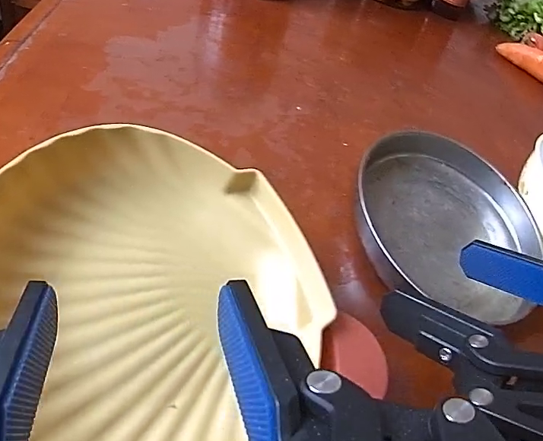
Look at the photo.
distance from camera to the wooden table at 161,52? About 0.314 m
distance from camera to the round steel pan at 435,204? About 0.290 m
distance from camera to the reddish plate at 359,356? About 0.183 m
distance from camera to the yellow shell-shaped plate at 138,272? About 0.187 m
